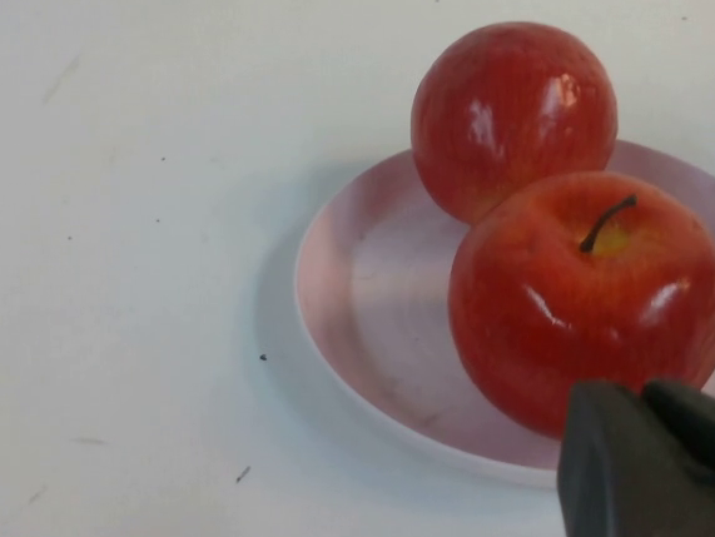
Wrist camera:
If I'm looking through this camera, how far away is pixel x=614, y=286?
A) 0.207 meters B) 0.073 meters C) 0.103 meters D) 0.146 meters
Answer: A
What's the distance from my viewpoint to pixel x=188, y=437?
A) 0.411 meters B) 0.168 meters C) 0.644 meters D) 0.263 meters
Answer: D
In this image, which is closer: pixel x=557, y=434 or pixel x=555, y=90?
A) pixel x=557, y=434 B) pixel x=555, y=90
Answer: A
